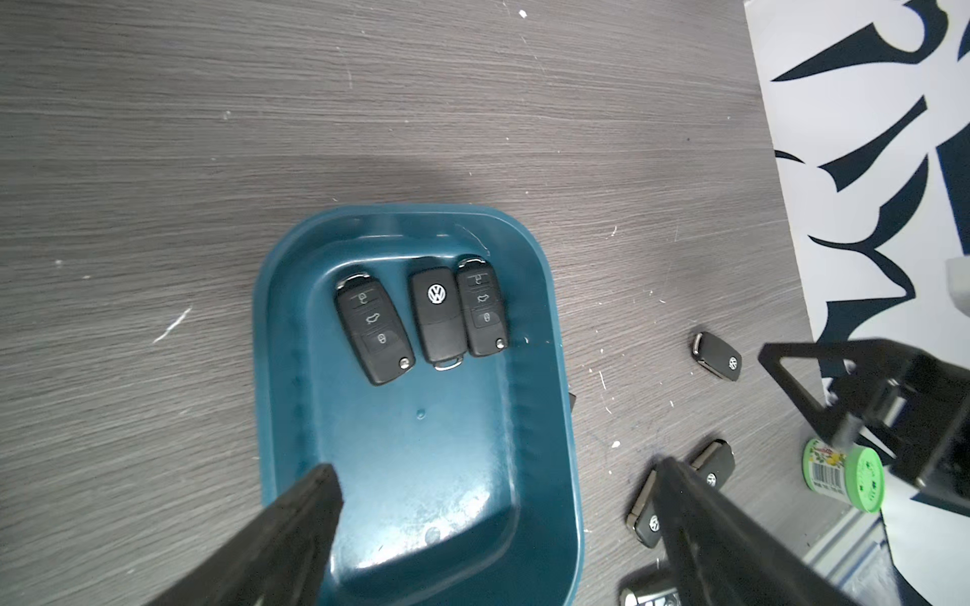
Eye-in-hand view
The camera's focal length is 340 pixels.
- The gripper must shift which way to line up with the plain black car key seen at (432,285), left or right? Answer in JSON.
- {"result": "left"}
- What's the distance from my viewpoint to the plain black car key seen at (432,285) (centimetres)? Answer in JSON.
- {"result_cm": 23.5}
